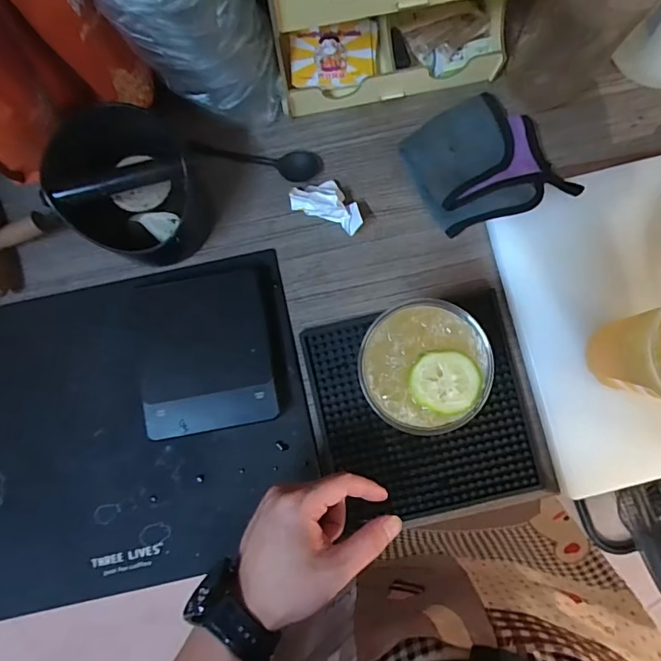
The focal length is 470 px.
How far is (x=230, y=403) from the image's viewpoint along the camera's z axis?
0.441m

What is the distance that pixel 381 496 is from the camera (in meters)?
0.372

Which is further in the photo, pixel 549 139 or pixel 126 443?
pixel 549 139

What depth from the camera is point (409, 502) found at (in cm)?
44.9

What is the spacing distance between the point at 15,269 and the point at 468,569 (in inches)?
20.51

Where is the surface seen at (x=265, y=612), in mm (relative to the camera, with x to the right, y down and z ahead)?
(-44, 191, 318)

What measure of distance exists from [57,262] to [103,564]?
30.2cm

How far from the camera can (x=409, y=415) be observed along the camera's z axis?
34.4 cm

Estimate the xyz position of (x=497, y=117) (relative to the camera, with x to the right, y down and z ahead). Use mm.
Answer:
(165, -210, 463)

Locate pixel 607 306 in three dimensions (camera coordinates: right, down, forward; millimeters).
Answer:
(268, -23, 455)

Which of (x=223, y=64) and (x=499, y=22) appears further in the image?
(x=499, y=22)

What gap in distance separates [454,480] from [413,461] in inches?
1.68

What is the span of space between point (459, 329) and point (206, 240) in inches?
10.78

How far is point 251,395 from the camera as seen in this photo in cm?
44.0

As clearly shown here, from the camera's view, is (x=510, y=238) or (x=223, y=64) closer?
(x=223, y=64)

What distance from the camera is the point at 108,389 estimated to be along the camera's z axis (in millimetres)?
442

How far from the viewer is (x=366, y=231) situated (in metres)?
0.479

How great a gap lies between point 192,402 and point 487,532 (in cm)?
39.5

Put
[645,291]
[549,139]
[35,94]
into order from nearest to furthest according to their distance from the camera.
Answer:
[35,94], [645,291], [549,139]

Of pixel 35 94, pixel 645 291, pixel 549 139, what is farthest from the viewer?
pixel 549 139

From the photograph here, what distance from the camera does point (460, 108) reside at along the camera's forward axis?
463mm

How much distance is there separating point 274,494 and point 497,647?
177 mm

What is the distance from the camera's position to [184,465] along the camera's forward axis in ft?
1.493
